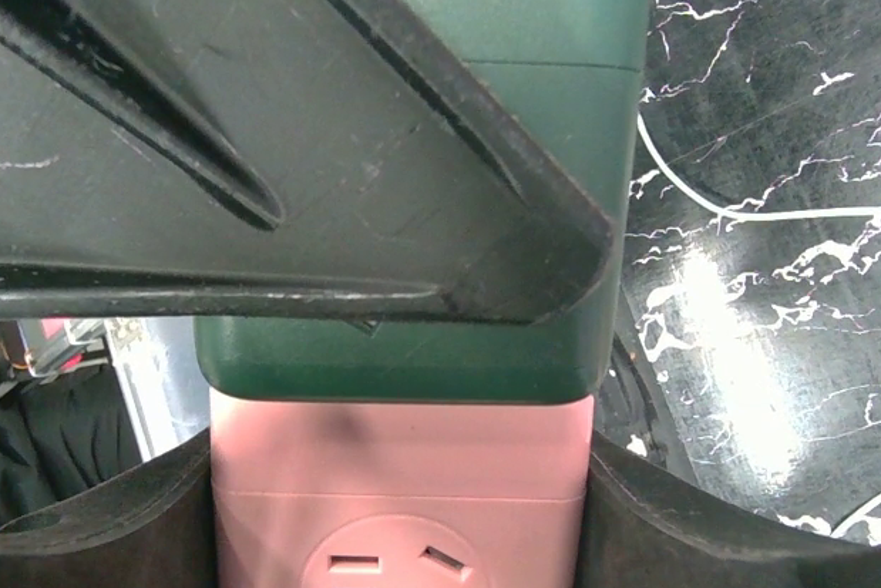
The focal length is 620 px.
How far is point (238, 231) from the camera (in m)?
0.063
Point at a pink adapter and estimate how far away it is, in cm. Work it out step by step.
Pixel: (397, 507)
Endpoints: (216, 525), (578, 531)
Span in pixels = √((578 − 216)² + (531 − 525)²) = 362 px
True span ≈ 5.3 cm
Distance = focal length × true span / span in pixels = 620 × 5.3 / 362 = 9.1 cm
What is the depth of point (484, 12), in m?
0.069
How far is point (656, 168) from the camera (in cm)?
34.7
